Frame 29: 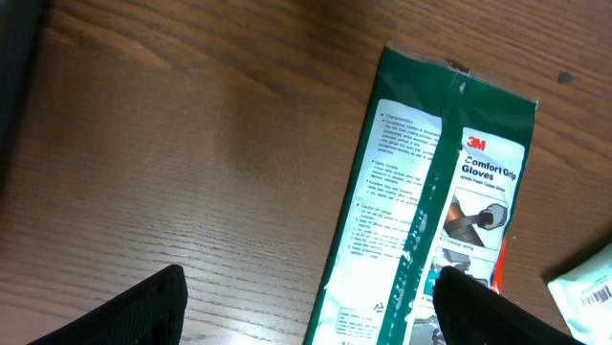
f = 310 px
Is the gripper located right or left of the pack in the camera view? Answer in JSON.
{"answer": "left"}
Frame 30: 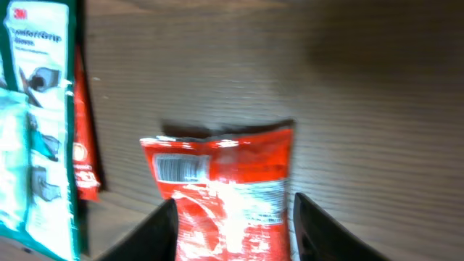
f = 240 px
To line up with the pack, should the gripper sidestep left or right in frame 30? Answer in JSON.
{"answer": "left"}
